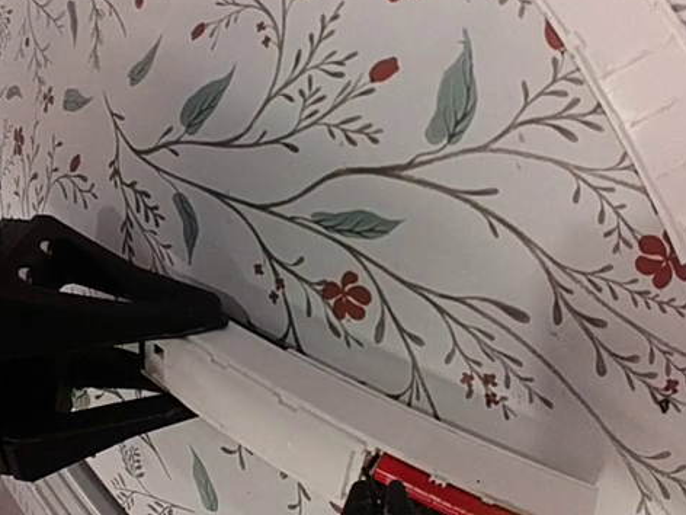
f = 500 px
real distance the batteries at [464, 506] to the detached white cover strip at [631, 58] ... 11.5 centimetres
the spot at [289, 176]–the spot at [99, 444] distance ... 10.8 centimetres
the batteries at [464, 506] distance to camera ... 10.6 centimetres
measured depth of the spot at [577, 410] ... 11.4 centimetres
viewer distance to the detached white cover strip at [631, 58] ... 9.9 centimetres
